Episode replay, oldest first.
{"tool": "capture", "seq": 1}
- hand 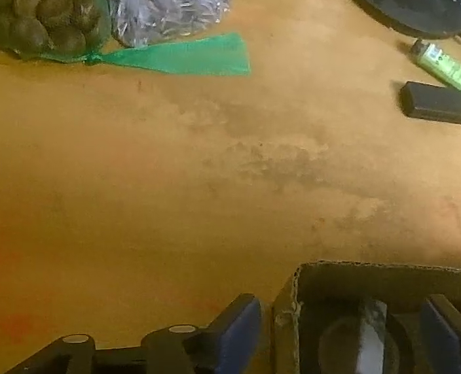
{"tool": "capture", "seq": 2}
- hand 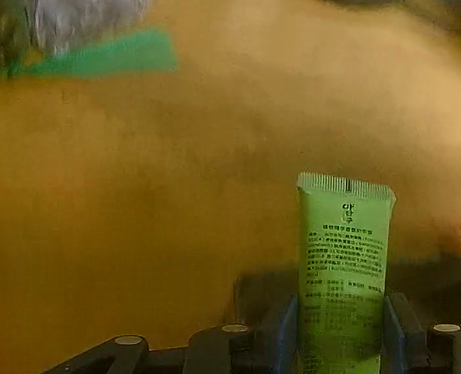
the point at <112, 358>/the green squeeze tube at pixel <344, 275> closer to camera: the point at <112, 358>
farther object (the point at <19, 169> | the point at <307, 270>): the point at <19, 169>
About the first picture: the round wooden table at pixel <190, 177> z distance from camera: 22 cm
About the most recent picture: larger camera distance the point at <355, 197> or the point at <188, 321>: the point at <188, 321>
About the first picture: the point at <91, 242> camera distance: 19 cm
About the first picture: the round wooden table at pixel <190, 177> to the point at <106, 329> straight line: 9 cm
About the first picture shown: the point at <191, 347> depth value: 9 cm
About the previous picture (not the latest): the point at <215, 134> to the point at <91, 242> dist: 9 cm
